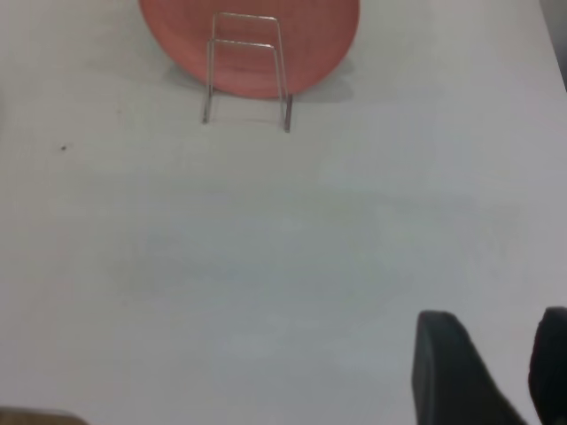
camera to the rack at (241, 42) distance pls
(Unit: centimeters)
That's 55.2 cm.
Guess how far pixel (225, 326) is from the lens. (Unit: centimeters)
Somewhere near 44.1 cm.
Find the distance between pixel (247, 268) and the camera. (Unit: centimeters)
The depth is 46.9 cm.
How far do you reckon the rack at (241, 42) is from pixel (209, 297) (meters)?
Estimated: 0.265 m.
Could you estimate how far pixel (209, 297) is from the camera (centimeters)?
Close to 45.4 cm.
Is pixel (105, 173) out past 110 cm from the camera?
no
